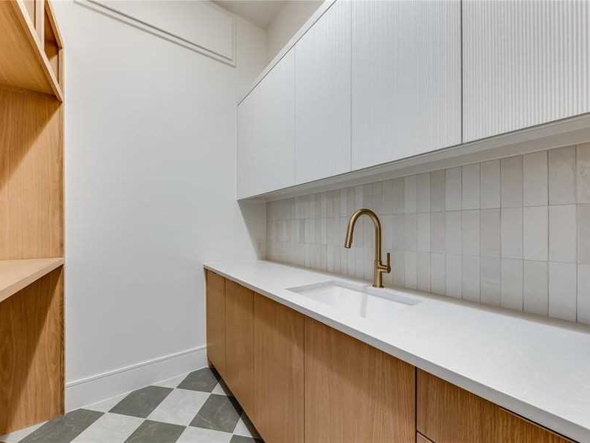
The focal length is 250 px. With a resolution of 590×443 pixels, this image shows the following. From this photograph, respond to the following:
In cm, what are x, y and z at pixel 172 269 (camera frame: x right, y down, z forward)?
(-87, 34, 176)

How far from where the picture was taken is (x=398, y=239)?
4.01ft

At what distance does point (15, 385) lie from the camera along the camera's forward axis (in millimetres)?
1250

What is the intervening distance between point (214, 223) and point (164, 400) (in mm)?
1169

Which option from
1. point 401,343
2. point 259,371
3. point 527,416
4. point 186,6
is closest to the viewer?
point 527,416

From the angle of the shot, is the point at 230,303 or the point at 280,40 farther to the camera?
the point at 280,40

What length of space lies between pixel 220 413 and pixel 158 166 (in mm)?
1568

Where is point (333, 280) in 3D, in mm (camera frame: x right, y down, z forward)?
(199, 314, 1362)

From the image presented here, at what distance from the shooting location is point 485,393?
459 mm

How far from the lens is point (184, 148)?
1.81 meters

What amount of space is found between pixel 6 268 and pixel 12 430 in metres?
0.93

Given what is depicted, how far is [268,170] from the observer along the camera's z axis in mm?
1639

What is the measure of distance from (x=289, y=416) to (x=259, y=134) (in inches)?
61.3

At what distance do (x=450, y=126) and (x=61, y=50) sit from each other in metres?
2.01

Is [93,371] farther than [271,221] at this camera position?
No

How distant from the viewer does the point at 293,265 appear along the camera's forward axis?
6.15 ft

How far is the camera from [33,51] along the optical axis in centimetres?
97

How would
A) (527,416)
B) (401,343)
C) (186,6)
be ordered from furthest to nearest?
(186,6) → (401,343) → (527,416)

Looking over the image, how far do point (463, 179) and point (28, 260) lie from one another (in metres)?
2.09

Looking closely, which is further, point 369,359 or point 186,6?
point 186,6

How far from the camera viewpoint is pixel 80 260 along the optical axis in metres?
1.44

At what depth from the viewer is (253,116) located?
1.83 m

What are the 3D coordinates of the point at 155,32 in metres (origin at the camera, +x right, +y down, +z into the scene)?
(-0.97, -1.29, 1.69)
